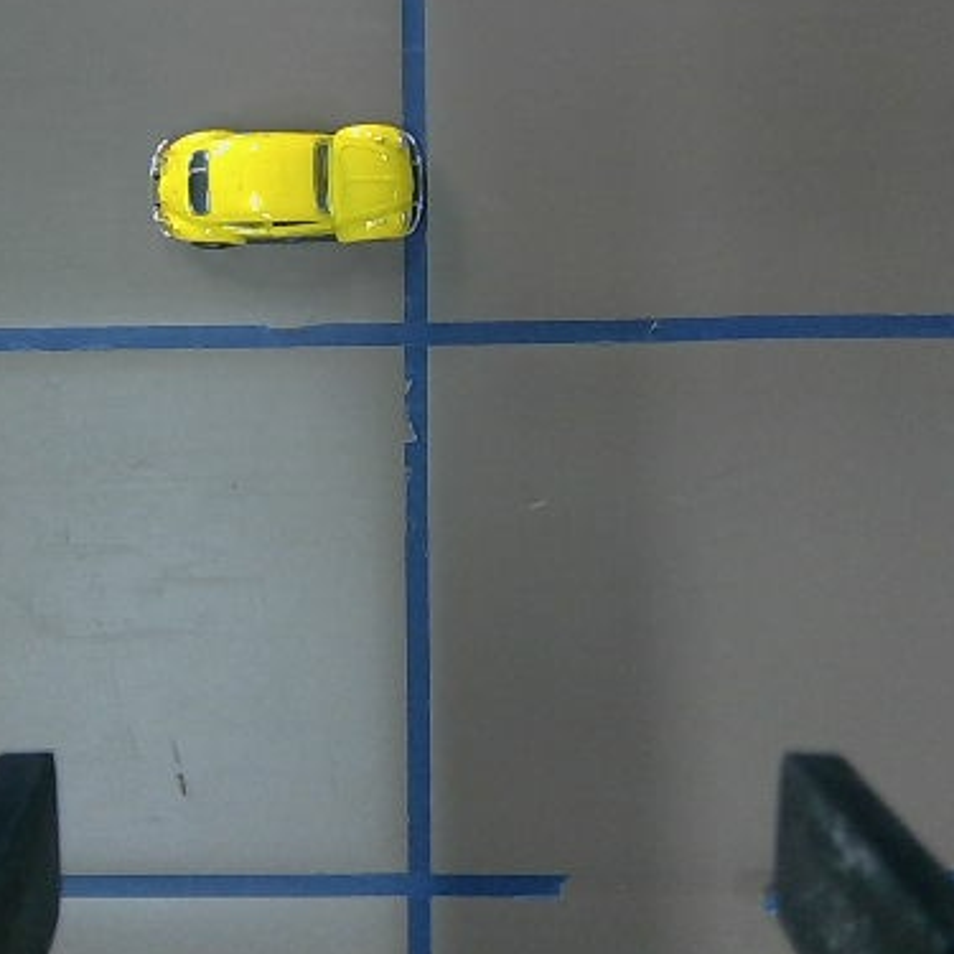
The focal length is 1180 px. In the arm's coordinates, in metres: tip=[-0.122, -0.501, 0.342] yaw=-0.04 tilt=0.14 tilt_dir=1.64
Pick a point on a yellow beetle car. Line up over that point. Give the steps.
Yellow beetle car: at (227, 189)
Spot straight below the gripper: (367, 510)
Error right in the picture ≈ -0.053 m
Error up in the picture ≈ 0.133 m
Picture right, in the arm's axes = (cos(yaw), sin(yaw)) = (cos(-0.04), sin(-0.04)) = (0.999, -0.040)
Picture up, in the arm's axes = (-sin(yaw), cos(yaw)) = (0.040, 0.999)
Move = error right * picture right + error up * picture up = -0.053 * (0.999, -0.040) + 0.133 * (0.040, 0.999) = (-0.048, 0.135) m
Goal = tip + move = (-0.122, -0.501) + (-0.048, 0.135) = (-0.170, -0.366) m
Length of the move = sqrt((-0.048)^2 + 0.135^2) = 0.143 m
Lined up before the move (within 0.02 m)? 0.143 >= 0.02, so no
